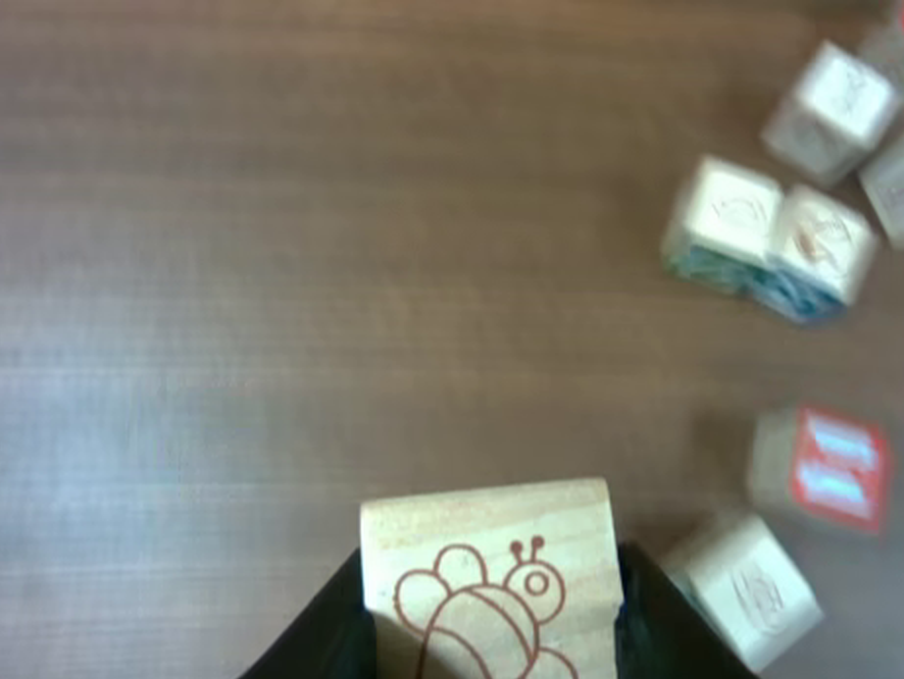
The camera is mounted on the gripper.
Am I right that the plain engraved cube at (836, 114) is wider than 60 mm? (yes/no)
No.
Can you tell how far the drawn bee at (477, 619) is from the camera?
Around 69 mm.
